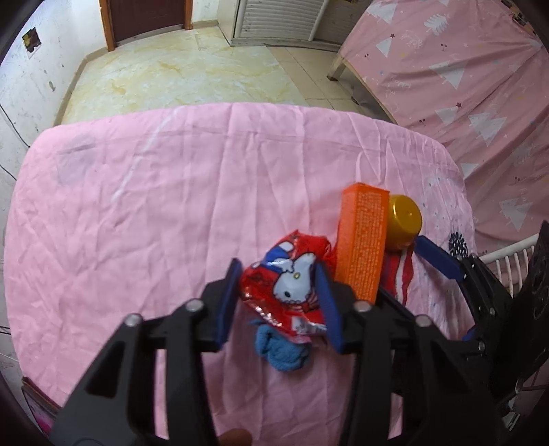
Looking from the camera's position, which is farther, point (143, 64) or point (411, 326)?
point (143, 64)

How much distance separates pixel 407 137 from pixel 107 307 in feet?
1.103

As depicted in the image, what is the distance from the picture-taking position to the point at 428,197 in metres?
0.196

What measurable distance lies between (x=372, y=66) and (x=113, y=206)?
1.543 m

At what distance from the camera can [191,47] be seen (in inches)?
48.98

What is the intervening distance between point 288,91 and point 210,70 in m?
0.580

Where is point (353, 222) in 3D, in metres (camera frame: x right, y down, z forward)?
(0.041, 0.003, 0.111)

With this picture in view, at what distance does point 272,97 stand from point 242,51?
0.656 metres

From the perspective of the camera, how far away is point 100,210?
0.111m

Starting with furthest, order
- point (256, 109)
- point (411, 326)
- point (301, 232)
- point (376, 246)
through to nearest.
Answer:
point (256, 109), point (301, 232), point (376, 246), point (411, 326)

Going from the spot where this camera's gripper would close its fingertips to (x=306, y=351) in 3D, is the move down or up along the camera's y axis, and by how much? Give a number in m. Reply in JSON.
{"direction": "down", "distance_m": 0.039}

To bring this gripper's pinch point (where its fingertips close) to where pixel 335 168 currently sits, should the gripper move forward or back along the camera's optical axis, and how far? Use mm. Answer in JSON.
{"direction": "forward", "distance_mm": 38}

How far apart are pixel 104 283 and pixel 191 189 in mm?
91

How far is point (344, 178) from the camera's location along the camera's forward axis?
168 mm

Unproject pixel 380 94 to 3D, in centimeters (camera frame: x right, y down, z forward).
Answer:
(66.3, -79.6, 109.2)

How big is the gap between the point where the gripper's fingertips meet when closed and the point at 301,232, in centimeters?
3.2

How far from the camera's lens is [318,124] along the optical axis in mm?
179

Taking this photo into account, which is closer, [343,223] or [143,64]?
[343,223]

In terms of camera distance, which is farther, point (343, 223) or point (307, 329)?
point (343, 223)

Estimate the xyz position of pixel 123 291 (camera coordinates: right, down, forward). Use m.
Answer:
(-0.098, 0.048, 0.101)

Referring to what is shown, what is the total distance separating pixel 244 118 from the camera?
0.529 ft

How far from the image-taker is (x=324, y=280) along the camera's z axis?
0.097 metres

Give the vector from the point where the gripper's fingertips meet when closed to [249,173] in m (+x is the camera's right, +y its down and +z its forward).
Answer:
(-0.020, -0.065, 0.017)

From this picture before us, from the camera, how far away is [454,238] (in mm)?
190

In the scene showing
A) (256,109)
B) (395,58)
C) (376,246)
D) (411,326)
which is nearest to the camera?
(411,326)

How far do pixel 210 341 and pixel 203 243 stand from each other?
7.2 cm

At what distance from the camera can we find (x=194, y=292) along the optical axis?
115 mm
